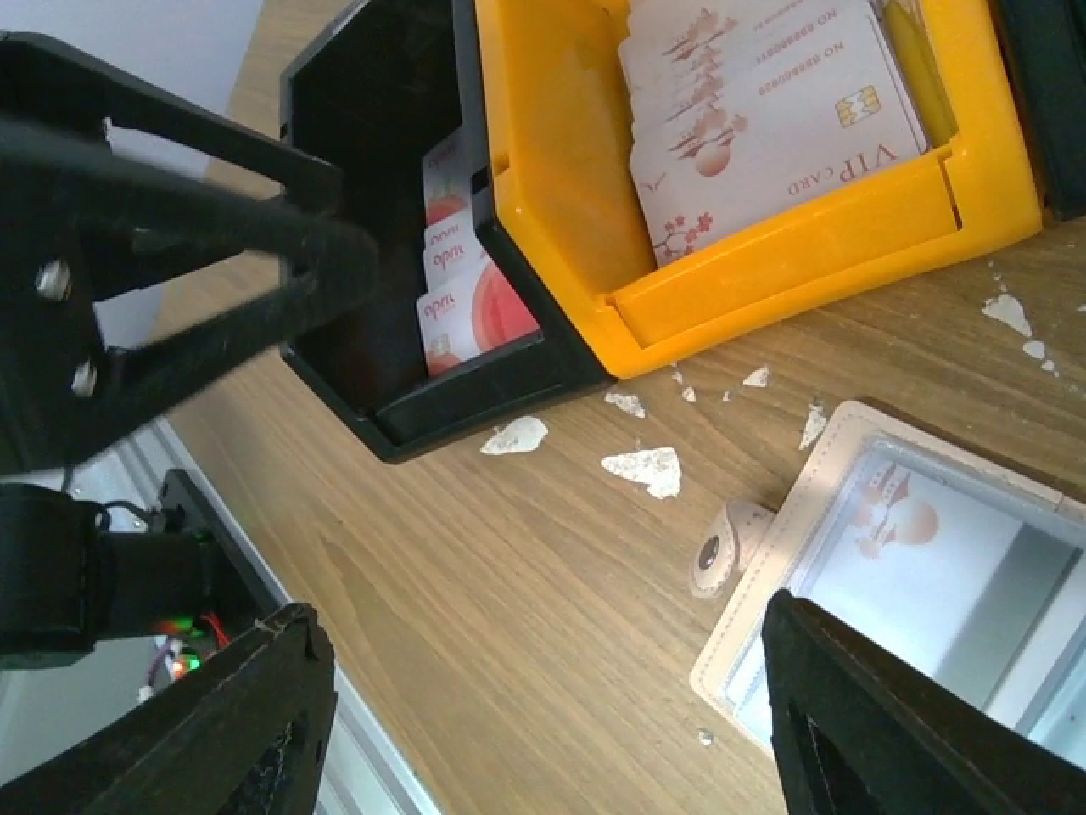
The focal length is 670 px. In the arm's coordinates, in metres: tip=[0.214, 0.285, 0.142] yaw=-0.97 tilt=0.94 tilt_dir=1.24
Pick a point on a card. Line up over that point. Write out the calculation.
Card: pixel (808, 123)
Where the gripper would land: (830, 604)
Error right in the picture ≈ 0.015 m, after correcting for the viewing angle (in raw pixels, the point is left of the landing spot)
Error up in the picture ≈ 0.146 m
Picture right, in the arm's axes = (cos(yaw), sin(yaw)) = (cos(-0.97), sin(-0.97)) = (0.565, -0.825)
Picture up, in the arm's axes = (-sin(yaw), cos(yaw)) = (0.825, 0.565)
Move = error right · picture right + error up · picture up = 0.015 · (0.565, -0.825) + 0.146 · (0.825, 0.565) = (0.129, 0.070) m
Goal = tip + move = (0.214, 0.285) + (0.129, 0.070) = (0.343, 0.355) m
Distance to move = √(0.129² + 0.070²) = 0.147 m
Lined up before moving (within 0.02 m)? 0.147 ≥ 0.02, so no
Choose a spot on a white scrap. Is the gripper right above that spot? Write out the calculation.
White scrap: pixel (521, 437)
Where the gripper would land: (830, 604)
Error right in the picture ≈ -0.118 m
Error up in the picture ≈ 0.066 m
Picture right, in the arm's axes = (cos(yaw), sin(yaw)) = (cos(-0.97), sin(-0.97)) = (0.565, -0.825)
Picture up, in the arm's axes = (-sin(yaw), cos(yaw)) = (0.825, 0.565)
Move = error right · picture right + error up · picture up = -0.118 · (0.565, -0.825) + 0.066 · (0.825, 0.565) = (-0.012, 0.135) m
Goal = tip + move = (0.214, 0.285) + (-0.012, 0.135) = (0.202, 0.420) m
Distance to move = √((-0.012)² + 0.135²) = 0.136 m
Lined up (within 0.02 m)? 0.136 ≥ 0.02, so no
